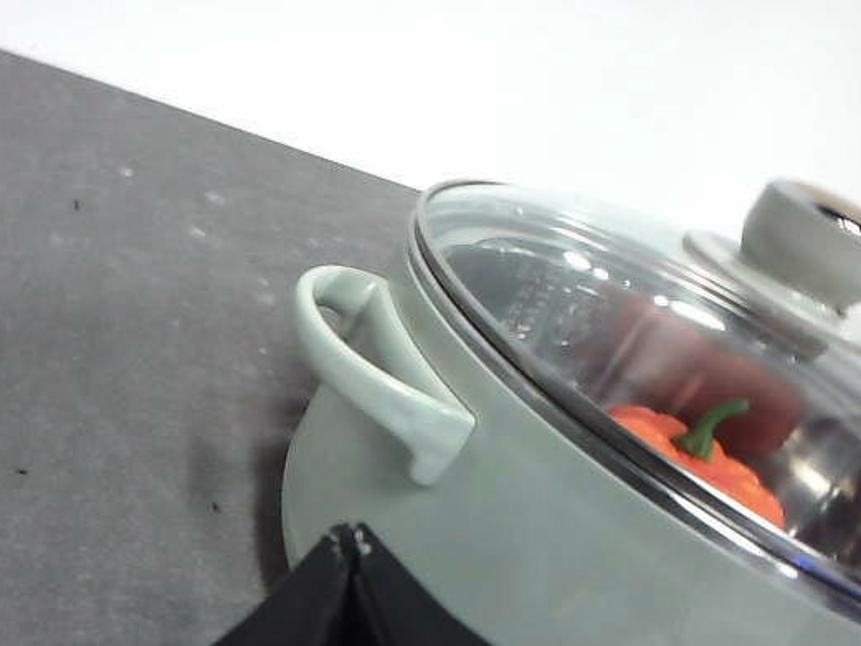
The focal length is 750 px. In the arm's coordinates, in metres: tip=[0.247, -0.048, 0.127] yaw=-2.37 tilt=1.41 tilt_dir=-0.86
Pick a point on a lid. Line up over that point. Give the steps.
Lid: pixel (706, 354)
Spot straight below the gripper: below the picture
Offset right in the picture ≈ 0.166 m
Offset up in the picture ≈ 0.193 m
Picture right, in the arm's axes = (cos(yaw), sin(yaw)) = (cos(-2.37), sin(-2.37)) = (-0.717, -0.697)
Picture up, in the arm's axes = (-sin(yaw), cos(yaw)) = (0.697, -0.717)
Move = offset right · picture right + offset up · picture up = 0.166 · (-0.717, -0.697) + 0.193 · (0.697, -0.717) = (0.015, -0.254) m
Target = tip + move = (0.247, -0.048) + (0.015, -0.254) = (0.262, -0.302) m
Length of the move = √(0.015² + (-0.254)²) = 0.254 m
Lined up already (within 0.02 m)? 0.254 ≥ 0.02, so no
